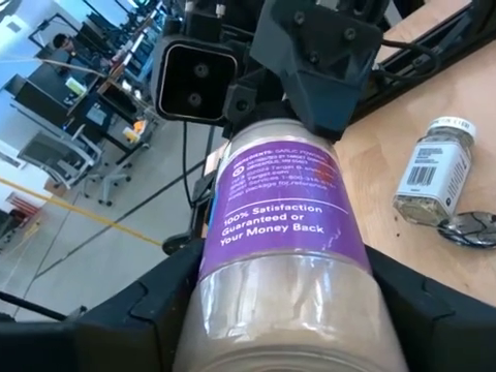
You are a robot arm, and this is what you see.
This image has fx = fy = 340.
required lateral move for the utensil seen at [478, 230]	Right
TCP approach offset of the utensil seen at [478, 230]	16.2 cm
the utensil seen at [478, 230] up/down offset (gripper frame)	7.7 cm down
